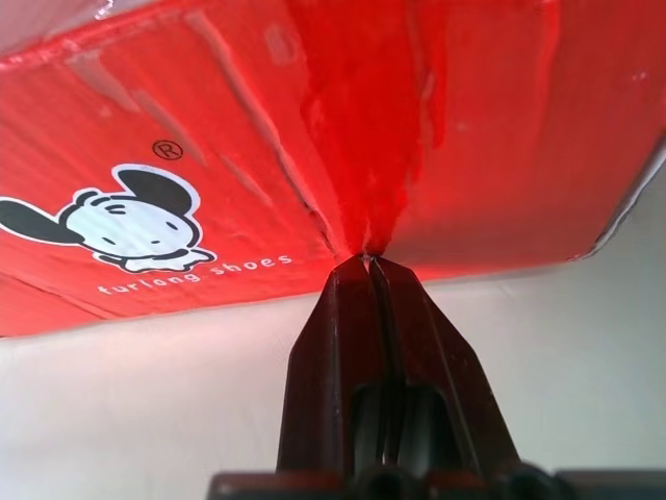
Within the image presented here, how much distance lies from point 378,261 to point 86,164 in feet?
0.188

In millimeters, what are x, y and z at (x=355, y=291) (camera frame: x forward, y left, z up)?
(74, -4, -7)

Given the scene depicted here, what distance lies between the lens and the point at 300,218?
0.297 ft

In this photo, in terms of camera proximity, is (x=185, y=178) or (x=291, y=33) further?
(x=185, y=178)

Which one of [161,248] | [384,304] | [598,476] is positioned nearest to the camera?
[598,476]

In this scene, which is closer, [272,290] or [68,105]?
[68,105]

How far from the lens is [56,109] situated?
6.5 cm

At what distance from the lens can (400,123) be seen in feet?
0.228

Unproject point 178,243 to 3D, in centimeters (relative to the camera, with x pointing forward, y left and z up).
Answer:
(9.6, 3.6, 0.2)

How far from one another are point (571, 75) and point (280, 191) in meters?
0.053

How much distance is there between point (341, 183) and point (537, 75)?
0.123 feet

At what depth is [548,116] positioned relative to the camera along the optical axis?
0.214ft

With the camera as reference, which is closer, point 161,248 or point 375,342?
point 375,342

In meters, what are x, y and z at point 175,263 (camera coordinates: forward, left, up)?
(0.106, 0.041, -0.003)

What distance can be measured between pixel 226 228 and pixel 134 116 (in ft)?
0.111

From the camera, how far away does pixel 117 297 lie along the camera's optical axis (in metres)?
0.128

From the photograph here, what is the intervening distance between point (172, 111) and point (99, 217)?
3.6cm

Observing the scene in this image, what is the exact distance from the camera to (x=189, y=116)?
0.066 m

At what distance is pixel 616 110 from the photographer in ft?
0.212

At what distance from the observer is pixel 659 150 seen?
72 mm

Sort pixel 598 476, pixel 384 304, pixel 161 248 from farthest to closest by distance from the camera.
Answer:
pixel 161 248 > pixel 384 304 > pixel 598 476

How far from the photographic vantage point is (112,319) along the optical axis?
15.1cm
